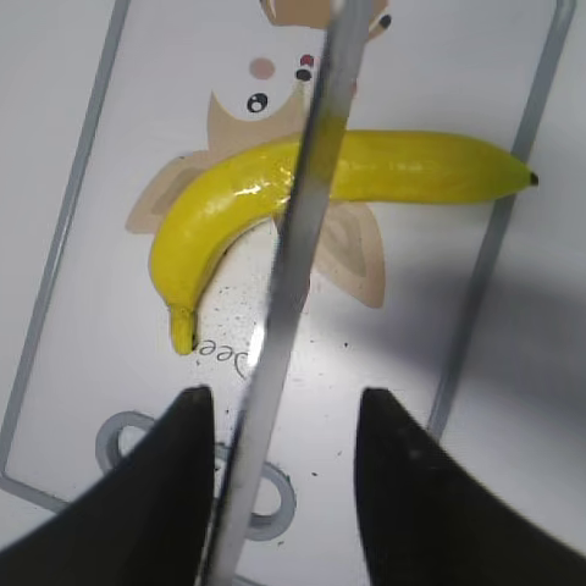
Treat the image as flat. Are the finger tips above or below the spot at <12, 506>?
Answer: Above
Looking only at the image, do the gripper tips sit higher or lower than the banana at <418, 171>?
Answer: Lower
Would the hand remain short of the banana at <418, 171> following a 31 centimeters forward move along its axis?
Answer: No
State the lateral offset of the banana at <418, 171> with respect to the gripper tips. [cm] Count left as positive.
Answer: -6.3
